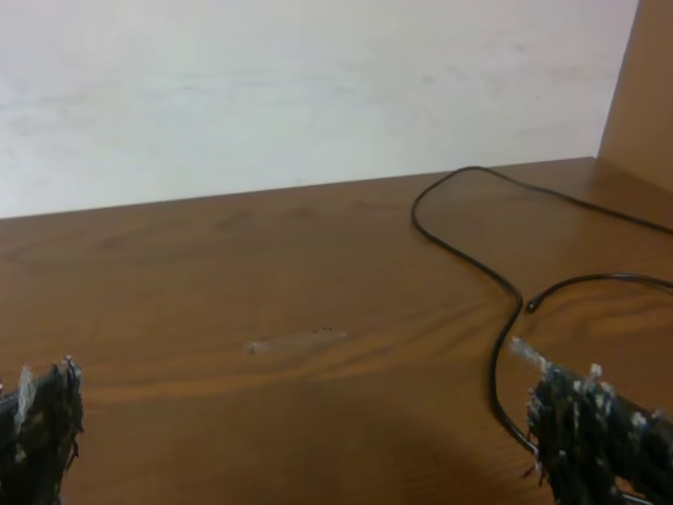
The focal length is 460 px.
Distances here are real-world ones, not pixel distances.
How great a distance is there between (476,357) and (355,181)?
1.149 feet

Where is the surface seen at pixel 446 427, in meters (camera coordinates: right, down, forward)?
(0.069, 0.111, 0.295)

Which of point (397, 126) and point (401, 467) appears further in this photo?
point (397, 126)

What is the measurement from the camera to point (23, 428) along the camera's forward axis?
0.08m

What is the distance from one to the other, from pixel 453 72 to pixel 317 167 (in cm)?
21.4

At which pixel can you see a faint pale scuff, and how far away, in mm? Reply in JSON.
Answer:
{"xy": [293, 341], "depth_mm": 363}

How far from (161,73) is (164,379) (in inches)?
14.51

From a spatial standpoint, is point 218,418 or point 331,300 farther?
point 331,300

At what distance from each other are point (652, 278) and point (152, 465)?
446 millimetres

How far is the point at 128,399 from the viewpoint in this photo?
30.9 cm

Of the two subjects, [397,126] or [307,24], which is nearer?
[307,24]

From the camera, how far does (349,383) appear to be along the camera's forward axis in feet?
1.07

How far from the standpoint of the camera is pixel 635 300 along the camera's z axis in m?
0.41

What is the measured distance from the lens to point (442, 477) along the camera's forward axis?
0.27 m

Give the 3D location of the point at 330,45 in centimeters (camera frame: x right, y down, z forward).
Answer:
(-0.9, -25.0, 54.8)

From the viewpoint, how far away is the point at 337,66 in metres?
0.56

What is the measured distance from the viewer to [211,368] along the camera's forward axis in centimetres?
33.6

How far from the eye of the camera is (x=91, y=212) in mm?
564
